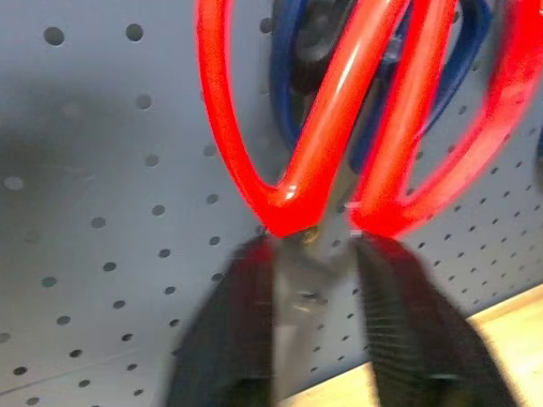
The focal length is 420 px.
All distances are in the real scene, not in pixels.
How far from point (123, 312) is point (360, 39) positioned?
188mm

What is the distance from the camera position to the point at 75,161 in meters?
0.163

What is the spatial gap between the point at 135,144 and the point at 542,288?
40.3 centimetres

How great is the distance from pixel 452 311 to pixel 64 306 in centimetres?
18.6

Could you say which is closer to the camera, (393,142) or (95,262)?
(393,142)

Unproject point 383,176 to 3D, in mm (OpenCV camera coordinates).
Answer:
(25, -6, 95)

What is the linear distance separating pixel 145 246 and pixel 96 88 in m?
0.078

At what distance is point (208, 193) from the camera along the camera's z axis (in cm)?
19.7

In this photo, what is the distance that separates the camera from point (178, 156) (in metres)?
0.181

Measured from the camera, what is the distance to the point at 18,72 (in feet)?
0.462

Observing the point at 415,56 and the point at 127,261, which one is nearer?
the point at 415,56

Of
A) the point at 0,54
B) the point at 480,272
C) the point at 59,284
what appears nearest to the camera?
the point at 0,54

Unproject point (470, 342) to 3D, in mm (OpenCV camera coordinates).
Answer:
(32, 23, 67)

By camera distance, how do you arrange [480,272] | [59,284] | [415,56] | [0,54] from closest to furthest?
[415,56] → [0,54] → [59,284] → [480,272]

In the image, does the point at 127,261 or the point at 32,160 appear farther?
the point at 127,261

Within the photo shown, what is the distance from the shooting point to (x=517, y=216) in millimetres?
321

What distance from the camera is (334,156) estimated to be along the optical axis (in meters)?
0.095

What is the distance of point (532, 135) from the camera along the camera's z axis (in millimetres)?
271

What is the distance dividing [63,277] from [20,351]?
0.168ft

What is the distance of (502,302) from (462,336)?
37.3cm

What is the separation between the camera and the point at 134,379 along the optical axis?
0.830 ft

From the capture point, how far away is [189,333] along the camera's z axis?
7.2 cm

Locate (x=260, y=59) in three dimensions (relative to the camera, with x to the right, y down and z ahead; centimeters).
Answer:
(-0.4, -5.3, 15.7)
